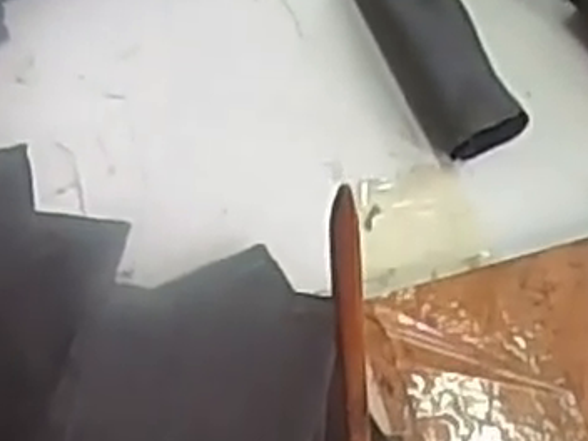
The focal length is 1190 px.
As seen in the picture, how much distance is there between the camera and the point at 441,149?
18.28 inches

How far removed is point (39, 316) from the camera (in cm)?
42.8

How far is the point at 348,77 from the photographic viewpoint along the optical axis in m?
0.493

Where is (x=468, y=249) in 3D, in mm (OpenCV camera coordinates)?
(67, 11, 453)

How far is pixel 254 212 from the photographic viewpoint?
0.459m

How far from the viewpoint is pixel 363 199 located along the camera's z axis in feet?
1.521

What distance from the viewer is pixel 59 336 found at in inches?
16.62

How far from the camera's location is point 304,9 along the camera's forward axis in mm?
512

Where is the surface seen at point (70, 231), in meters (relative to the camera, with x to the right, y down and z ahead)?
(-0.081, 0.004, 0.454)

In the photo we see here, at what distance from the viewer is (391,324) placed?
0.426 m

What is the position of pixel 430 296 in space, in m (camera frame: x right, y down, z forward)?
(0.050, 0.028, 0.432)

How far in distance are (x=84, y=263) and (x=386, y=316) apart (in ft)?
0.366

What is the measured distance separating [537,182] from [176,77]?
0.155 meters

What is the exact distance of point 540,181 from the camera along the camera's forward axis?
18.40 inches
